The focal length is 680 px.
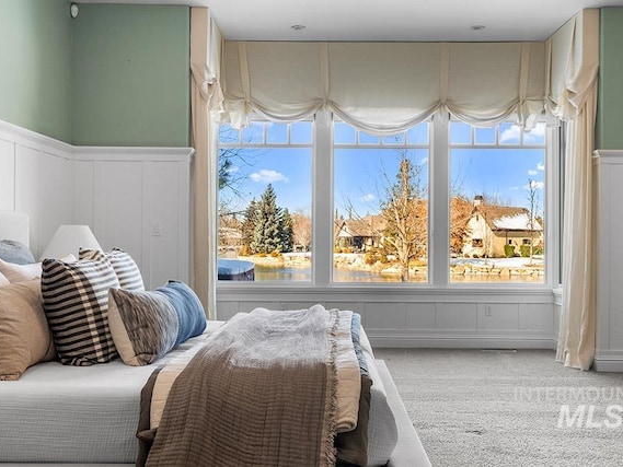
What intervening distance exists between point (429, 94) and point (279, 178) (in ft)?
5.10

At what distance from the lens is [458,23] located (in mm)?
5551

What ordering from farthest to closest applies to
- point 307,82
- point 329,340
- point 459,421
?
1. point 307,82
2. point 459,421
3. point 329,340

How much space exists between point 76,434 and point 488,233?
485 cm

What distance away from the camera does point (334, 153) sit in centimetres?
627

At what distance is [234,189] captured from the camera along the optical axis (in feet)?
20.7

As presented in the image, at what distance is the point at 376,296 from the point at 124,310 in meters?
3.87

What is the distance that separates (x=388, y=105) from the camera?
19.8 feet

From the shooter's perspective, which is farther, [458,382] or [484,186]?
[484,186]

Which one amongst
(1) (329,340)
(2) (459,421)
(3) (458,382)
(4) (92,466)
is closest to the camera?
(4) (92,466)

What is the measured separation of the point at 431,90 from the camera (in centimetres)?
604

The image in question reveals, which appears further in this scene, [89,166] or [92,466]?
[89,166]

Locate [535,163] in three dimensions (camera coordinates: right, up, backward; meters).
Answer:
(2.07, 0.65, -6.22)

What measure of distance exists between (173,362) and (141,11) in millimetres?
3734

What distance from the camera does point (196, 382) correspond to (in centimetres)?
206

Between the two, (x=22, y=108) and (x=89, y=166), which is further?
(x=89, y=166)

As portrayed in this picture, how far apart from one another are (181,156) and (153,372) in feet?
10.6

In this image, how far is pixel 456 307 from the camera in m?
6.17

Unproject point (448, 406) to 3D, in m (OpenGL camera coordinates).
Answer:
(0.84, -1.06, -4.14)

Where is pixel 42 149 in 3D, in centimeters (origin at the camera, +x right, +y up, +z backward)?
(-180, 56, -457)

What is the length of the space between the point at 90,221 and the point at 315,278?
2.06 m

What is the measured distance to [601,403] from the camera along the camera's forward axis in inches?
166

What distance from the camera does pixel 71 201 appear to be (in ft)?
17.0
